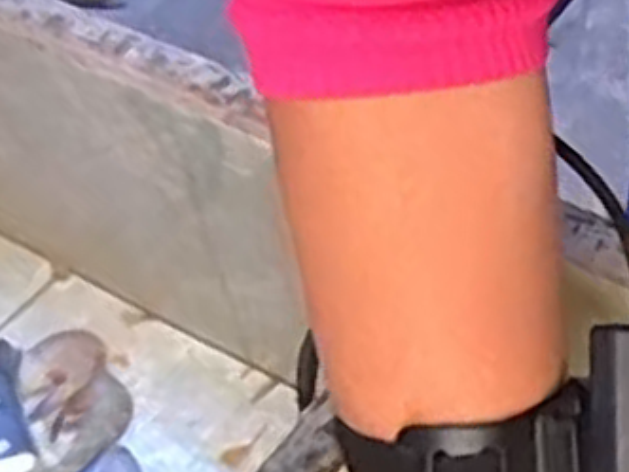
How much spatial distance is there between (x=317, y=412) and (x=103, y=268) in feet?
1.146

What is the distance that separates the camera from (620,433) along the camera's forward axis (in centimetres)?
35.3

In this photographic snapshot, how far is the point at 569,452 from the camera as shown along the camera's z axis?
1.180ft

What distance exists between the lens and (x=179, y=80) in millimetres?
578

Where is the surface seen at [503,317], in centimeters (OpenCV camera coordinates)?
(5.2, 2.3, 34.9)

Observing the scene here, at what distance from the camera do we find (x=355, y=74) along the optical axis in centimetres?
32.8

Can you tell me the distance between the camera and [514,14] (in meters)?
0.342

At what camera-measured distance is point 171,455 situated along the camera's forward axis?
67.5cm

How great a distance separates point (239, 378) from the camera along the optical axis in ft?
2.298

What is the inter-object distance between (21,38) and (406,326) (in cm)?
35.5

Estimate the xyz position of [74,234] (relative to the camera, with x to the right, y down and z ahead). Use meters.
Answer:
(-0.133, -0.003, 0.753)

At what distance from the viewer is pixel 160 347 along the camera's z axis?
2.376 feet

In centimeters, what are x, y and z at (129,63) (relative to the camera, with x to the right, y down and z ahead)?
(-8.2, -7.9, 58.9)

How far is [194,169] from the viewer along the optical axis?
0.600m

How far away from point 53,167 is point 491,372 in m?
0.411
